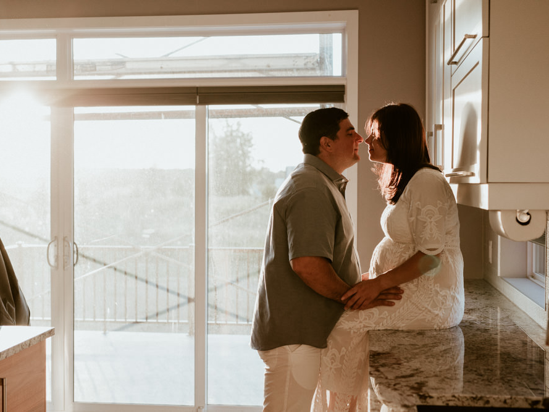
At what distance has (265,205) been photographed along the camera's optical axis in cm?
315

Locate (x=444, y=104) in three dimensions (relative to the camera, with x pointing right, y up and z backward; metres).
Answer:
(0.72, 0.43, -2.21)

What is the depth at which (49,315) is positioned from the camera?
10.5 ft

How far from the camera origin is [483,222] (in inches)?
114

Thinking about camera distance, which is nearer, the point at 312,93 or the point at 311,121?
the point at 311,121

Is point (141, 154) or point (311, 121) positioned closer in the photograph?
point (311, 121)

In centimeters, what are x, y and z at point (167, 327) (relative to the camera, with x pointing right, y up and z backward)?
(-65, -74, -317)

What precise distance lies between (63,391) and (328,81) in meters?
2.44

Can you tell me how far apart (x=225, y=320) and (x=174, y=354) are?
15.0 inches

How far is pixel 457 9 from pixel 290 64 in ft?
4.33

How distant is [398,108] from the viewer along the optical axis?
181 centimetres

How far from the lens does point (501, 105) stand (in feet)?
4.56

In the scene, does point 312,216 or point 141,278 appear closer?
point 312,216

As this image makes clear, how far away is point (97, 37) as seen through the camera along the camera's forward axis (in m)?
3.12

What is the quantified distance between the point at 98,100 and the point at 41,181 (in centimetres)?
64

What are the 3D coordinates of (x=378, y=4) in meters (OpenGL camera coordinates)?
(0.58, 1.13, -2.92)

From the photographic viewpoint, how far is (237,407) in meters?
3.08

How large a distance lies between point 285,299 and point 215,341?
1425 mm

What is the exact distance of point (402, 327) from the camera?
1733mm

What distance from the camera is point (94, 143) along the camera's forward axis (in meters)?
3.19

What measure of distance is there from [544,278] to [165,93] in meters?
2.19
